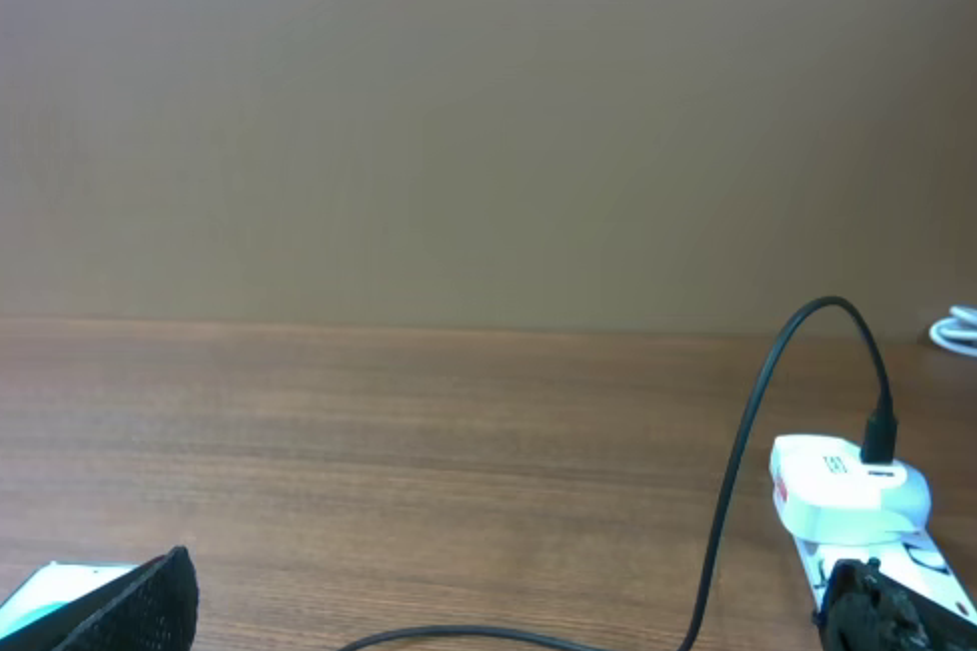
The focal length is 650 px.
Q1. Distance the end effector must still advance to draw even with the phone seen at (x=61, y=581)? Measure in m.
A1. About 0.183 m along the axis.

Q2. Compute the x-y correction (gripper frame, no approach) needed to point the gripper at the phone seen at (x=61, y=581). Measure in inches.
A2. Shift 9.3 in left and 7.0 in down.

